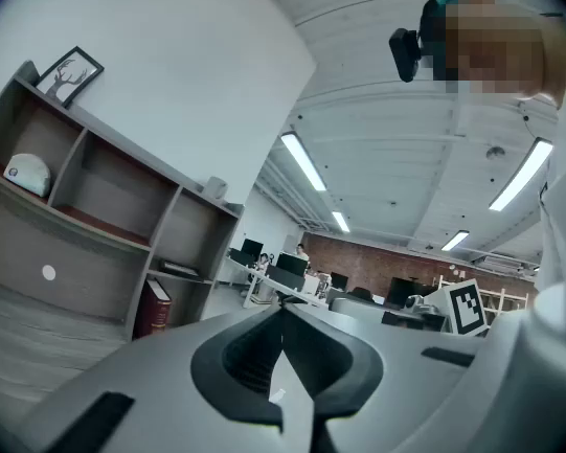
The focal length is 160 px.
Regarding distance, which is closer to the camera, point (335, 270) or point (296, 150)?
point (296, 150)

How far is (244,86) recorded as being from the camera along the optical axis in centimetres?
64.1

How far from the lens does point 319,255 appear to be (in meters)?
5.445

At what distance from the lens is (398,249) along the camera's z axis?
4271 millimetres

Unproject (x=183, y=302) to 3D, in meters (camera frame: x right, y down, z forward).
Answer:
(-0.447, 0.347, 0.603)

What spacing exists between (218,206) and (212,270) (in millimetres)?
257

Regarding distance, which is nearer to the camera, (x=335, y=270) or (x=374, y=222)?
(x=374, y=222)

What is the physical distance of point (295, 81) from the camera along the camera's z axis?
0.930m

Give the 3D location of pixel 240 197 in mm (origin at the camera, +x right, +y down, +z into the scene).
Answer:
(-217, -148, 772)

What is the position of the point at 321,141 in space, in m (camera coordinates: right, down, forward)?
(0.579, -1.266, 2.148)

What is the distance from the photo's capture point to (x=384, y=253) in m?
4.455

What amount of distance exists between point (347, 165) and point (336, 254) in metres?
3.496

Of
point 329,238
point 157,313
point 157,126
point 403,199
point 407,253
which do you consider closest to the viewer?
point 157,313

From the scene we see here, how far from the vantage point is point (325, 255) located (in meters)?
5.346

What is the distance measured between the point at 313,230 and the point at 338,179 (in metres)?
3.062

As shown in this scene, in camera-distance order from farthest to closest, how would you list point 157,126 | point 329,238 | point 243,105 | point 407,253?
point 329,238
point 407,253
point 243,105
point 157,126

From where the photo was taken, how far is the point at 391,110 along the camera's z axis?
4.174ft

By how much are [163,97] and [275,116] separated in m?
0.641

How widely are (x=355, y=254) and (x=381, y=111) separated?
4353mm

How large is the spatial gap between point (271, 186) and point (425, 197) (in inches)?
134.76

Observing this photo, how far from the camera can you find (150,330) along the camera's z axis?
0.355 meters

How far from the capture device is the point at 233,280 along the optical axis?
12.535ft
